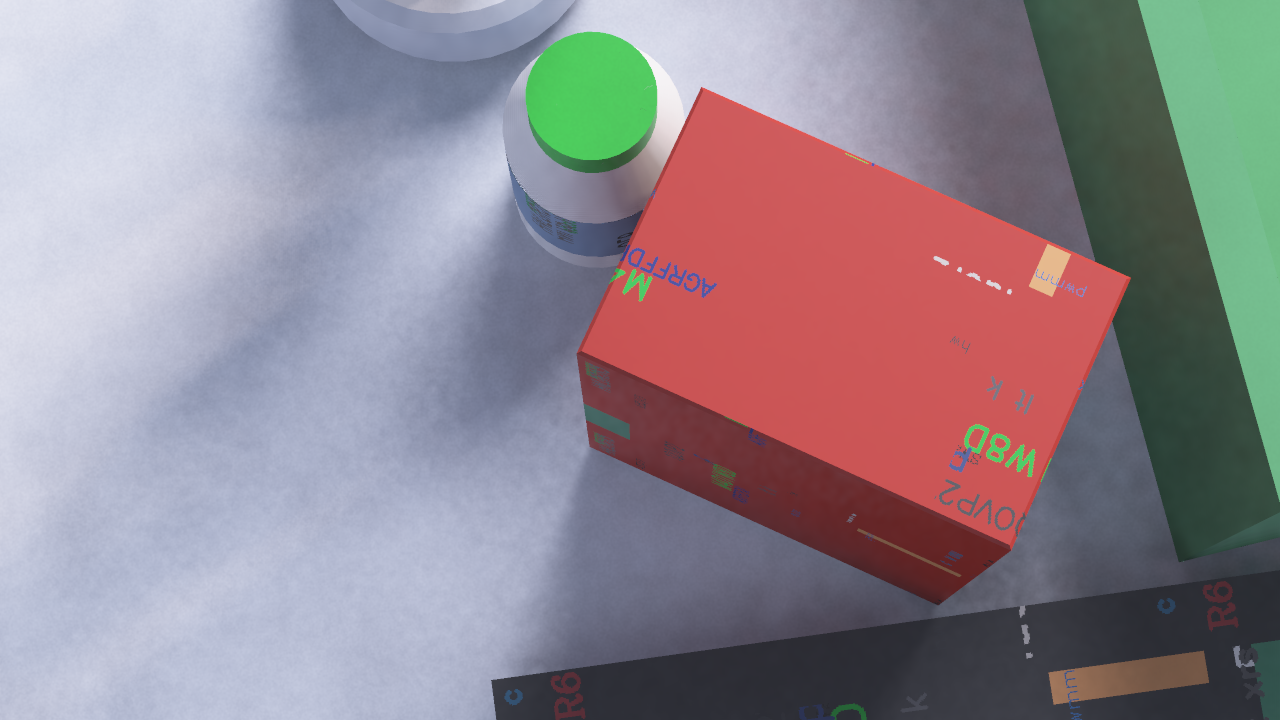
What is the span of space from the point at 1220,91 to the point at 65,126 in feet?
0.988

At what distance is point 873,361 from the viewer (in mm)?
590

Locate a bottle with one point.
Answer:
(588,144)

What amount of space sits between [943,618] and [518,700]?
0.106m

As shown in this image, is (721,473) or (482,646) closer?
(721,473)

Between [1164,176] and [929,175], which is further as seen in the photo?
[929,175]

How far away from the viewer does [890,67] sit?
75.2cm

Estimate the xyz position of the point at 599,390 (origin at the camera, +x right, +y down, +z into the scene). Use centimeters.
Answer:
(-0.9, 0.7, 62.8)

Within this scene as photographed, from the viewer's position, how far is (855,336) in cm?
59.1

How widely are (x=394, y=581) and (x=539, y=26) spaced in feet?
0.481

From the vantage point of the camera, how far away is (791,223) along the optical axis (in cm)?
59.4

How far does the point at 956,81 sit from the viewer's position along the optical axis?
75.2 cm

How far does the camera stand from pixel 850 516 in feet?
2.108

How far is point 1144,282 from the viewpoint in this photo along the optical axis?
692 millimetres

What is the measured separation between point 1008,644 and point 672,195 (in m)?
0.173

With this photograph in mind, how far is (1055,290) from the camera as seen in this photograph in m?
0.592

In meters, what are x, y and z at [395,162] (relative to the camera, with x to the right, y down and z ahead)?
(-0.063, -0.051, 0.748)

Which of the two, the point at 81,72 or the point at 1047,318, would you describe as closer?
the point at 1047,318
